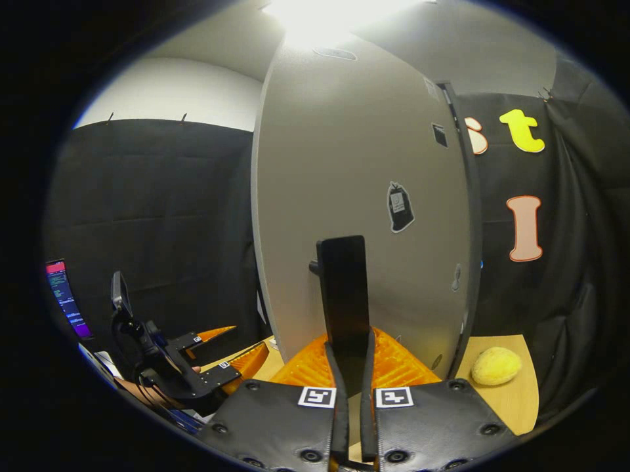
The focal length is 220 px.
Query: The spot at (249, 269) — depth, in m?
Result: Approximately 1.205m.
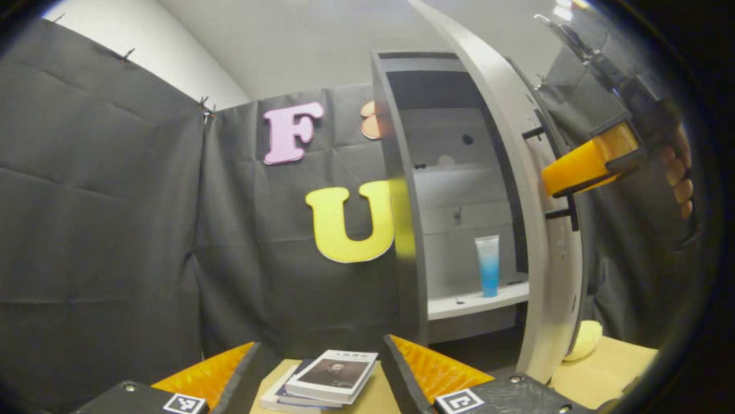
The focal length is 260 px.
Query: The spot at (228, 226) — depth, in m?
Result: Approximately 0.913m.
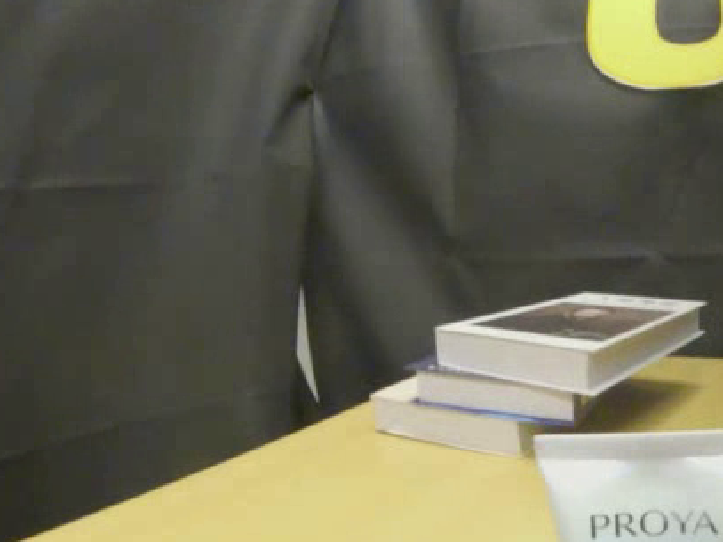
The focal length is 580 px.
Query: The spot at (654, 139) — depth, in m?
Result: Approximately 0.717m.
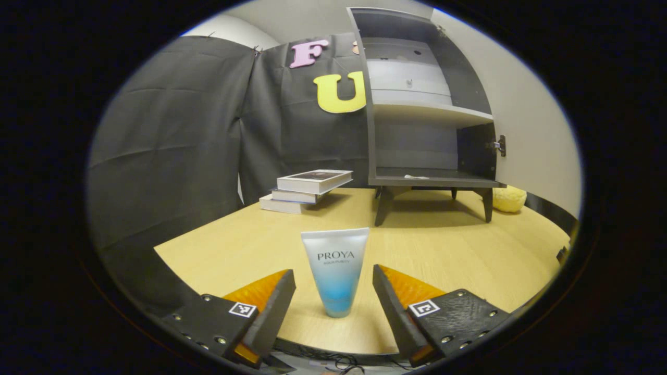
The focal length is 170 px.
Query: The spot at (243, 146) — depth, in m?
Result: Approximately 0.921m.
